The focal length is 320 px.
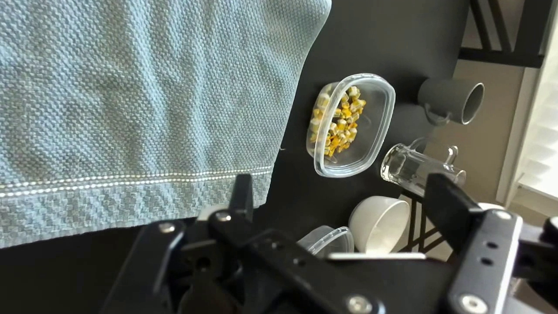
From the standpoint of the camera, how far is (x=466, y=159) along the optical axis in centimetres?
117.0

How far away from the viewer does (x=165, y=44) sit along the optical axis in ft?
1.07

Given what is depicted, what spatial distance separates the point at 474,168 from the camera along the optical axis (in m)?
1.17

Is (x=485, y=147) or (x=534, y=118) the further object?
(x=485, y=147)

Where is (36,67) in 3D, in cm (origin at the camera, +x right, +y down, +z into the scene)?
(-20.6, -7.5, 26.9)

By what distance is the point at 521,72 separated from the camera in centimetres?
88.1

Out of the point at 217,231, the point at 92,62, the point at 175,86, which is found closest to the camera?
the point at 217,231

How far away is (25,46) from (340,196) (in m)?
0.54

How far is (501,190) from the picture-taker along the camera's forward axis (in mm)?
1165

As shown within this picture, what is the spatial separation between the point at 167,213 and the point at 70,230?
0.10m

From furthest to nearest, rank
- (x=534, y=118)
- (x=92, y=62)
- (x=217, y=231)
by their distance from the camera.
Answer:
1. (x=534, y=118)
2. (x=92, y=62)
3. (x=217, y=231)

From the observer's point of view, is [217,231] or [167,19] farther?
[167,19]

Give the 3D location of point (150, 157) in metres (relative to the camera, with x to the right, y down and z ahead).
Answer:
(-0.147, 0.000, 0.361)

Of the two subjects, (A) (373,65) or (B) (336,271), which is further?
(A) (373,65)

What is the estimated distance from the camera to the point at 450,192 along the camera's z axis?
13.7 cm

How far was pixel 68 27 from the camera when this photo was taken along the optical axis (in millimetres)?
274

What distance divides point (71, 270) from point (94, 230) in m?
0.05

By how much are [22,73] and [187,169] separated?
185mm

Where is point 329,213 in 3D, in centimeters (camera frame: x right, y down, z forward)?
(9.8, 11.4, 64.6)

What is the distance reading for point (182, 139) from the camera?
0.38m

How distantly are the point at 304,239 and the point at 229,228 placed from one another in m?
0.53

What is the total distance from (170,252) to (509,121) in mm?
1168

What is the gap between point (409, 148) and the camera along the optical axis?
2.404 ft
